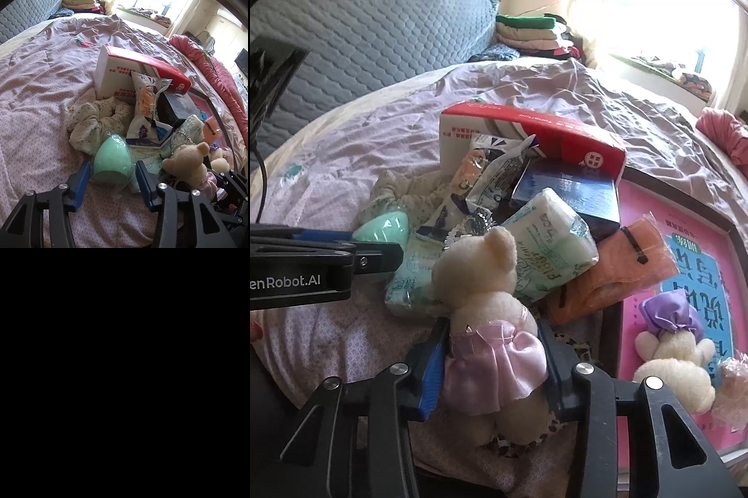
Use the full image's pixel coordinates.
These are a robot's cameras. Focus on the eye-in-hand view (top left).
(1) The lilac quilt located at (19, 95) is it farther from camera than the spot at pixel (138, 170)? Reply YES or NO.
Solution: YES
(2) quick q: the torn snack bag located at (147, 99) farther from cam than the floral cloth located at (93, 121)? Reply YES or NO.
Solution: YES
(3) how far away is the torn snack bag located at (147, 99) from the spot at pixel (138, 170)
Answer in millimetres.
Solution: ~91 mm
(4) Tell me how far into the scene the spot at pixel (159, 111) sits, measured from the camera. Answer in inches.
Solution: ~7.0 in
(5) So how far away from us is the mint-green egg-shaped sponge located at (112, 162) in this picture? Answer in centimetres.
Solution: ~10.9 cm
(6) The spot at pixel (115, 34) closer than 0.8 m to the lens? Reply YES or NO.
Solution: YES
